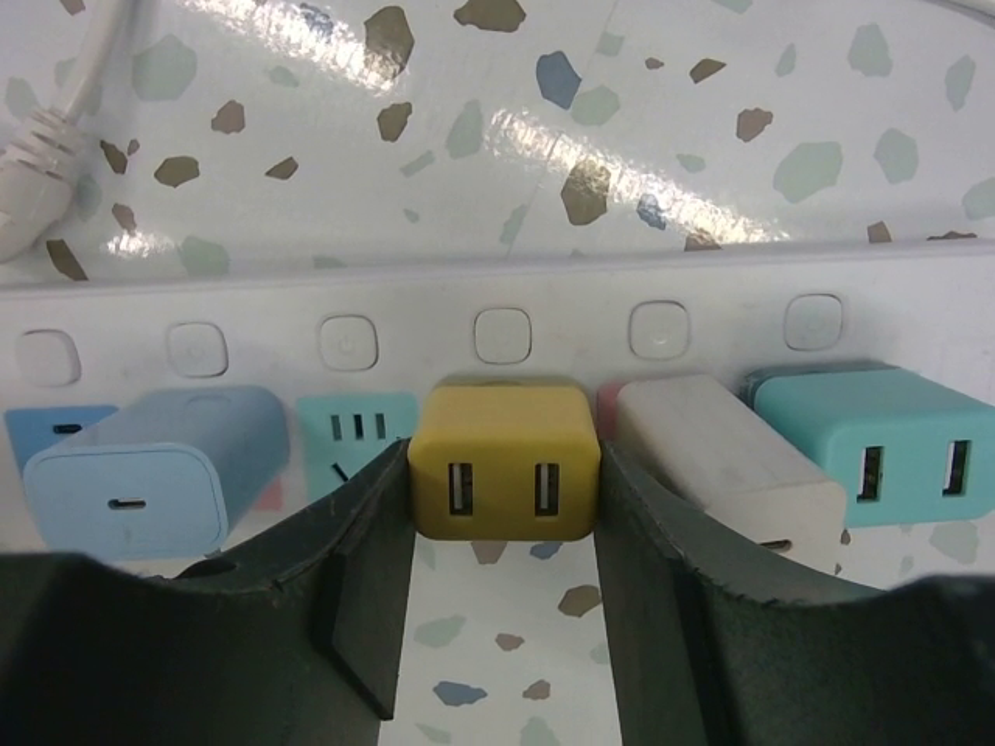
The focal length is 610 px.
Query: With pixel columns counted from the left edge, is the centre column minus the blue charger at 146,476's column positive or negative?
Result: Positive
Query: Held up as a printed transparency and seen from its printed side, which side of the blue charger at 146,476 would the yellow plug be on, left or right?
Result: Right
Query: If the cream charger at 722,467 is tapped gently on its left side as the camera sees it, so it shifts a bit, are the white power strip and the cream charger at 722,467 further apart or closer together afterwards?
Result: Further apart
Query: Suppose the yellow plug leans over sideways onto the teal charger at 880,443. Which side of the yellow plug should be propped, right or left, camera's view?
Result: Right
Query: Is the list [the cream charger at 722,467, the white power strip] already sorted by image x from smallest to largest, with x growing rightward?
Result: No
